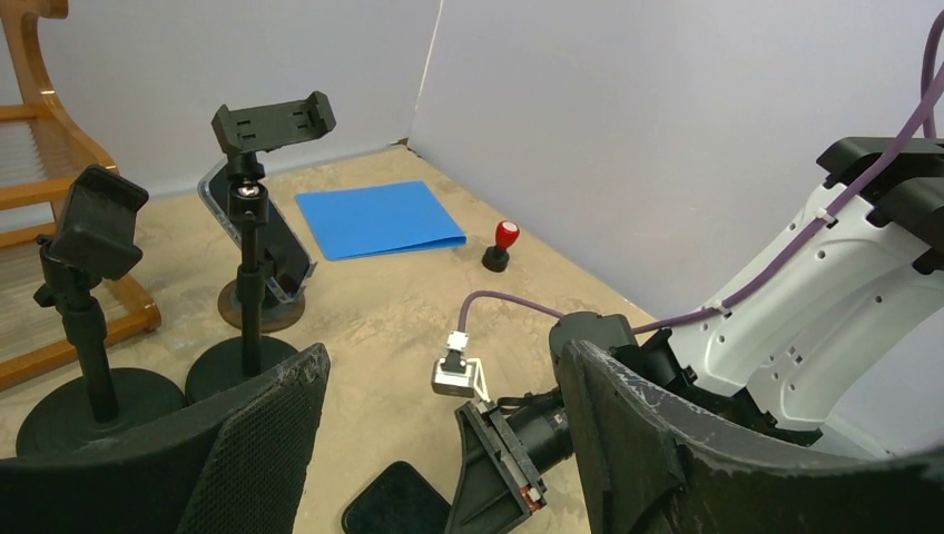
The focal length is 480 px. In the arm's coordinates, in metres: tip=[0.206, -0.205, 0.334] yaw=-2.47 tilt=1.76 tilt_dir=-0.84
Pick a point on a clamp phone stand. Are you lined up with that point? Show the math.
Clamp phone stand: at (264, 128)
Spot straight below the gripper: below the image
Offset right in the image ≈ -0.125 m
Offset up in the image ≈ 0.201 m
Image right, in the arm's axes = (cos(yaw), sin(yaw)) = (cos(-2.47), sin(-2.47)) = (-0.783, -0.622)
Image up, in the arm's axes = (-sin(yaw), cos(yaw)) = (0.622, -0.783)
Move = offset right × image right + offset up × image up = -0.125 × (-0.783, -0.622) + 0.201 × (0.622, -0.783) = (0.223, -0.080) m
Goal = tip + move = (0.206, -0.205) + (0.223, -0.080) = (0.429, -0.285) m
Distance to move = √(0.223² + (-0.080)²) = 0.237 m
Lined up (within 0.02 m)? 0.237 ≥ 0.02, so no
